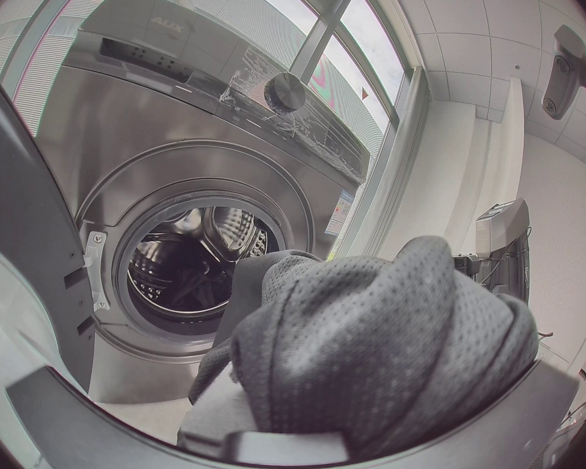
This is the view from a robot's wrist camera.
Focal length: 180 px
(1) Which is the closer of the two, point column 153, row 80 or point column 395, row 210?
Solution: Point column 153, row 80
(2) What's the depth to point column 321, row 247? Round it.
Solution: 0.4 m
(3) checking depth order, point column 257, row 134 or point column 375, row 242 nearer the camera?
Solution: Point column 257, row 134
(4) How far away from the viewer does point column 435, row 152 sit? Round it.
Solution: 1.8 m
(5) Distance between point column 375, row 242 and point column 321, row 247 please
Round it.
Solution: 1.9 m
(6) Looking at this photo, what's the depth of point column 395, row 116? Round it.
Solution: 1.7 m
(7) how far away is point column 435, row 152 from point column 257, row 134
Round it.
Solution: 2.7 m
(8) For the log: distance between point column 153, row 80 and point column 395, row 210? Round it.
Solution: 2.5 m
